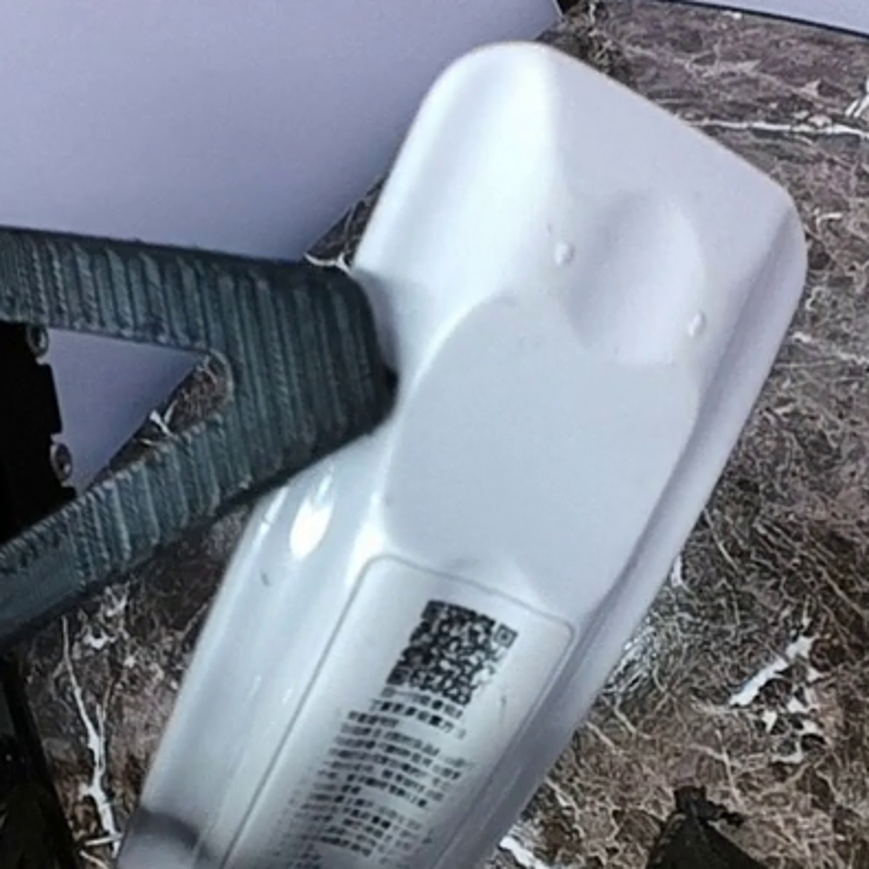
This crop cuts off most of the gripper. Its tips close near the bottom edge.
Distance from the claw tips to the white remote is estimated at 3.1 inches.
